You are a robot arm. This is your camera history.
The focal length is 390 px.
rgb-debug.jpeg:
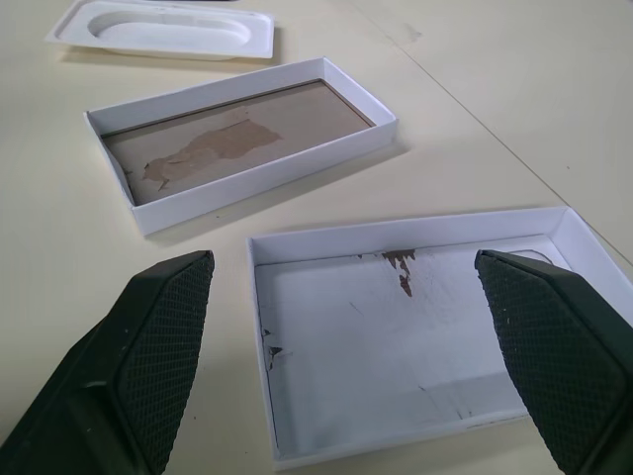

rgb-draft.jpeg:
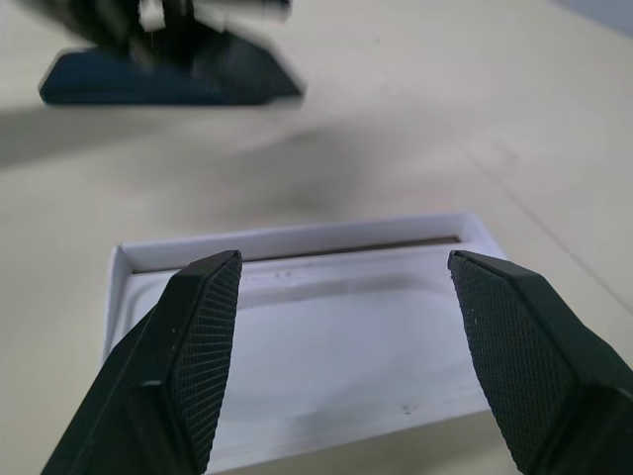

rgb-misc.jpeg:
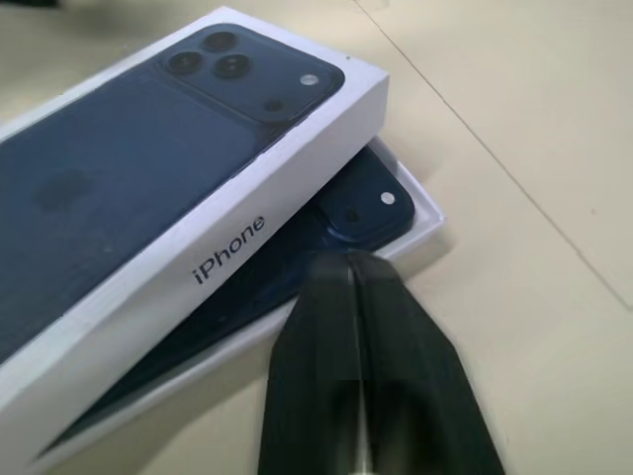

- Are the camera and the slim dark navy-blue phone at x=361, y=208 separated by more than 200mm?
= nope
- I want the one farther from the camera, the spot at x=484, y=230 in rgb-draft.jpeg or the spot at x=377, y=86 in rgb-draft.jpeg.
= spot at x=377, y=86 in rgb-draft.jpeg
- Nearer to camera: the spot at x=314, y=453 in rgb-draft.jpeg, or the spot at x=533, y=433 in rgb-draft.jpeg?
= spot at x=533, y=433 in rgb-draft.jpeg
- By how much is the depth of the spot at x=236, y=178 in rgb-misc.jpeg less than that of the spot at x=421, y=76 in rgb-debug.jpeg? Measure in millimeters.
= 245
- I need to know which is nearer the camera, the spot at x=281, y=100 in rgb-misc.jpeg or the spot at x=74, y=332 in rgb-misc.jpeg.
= spot at x=74, y=332 in rgb-misc.jpeg
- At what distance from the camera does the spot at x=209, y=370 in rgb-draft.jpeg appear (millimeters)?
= 73
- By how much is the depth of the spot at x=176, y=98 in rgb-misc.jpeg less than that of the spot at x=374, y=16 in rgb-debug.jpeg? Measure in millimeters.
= 292
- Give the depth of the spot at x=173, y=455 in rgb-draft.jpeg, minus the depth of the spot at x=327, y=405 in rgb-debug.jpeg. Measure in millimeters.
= -102
